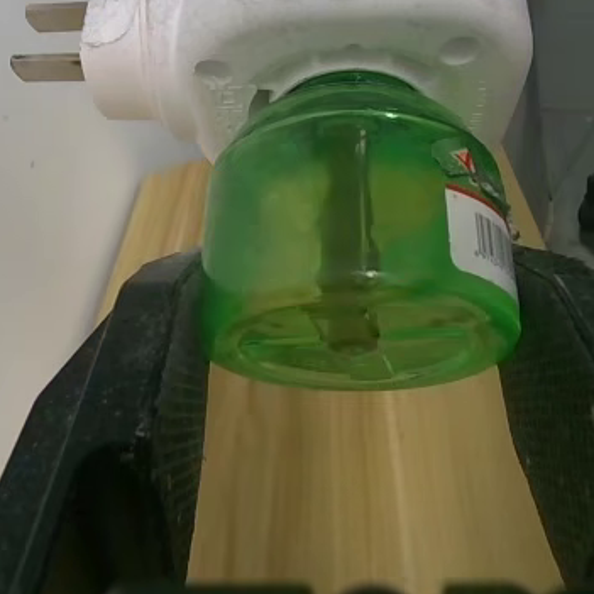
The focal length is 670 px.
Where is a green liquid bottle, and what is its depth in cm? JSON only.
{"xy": [357, 266], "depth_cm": 7.3}
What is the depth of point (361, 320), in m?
0.08
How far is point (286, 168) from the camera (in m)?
0.08
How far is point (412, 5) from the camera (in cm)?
8.6
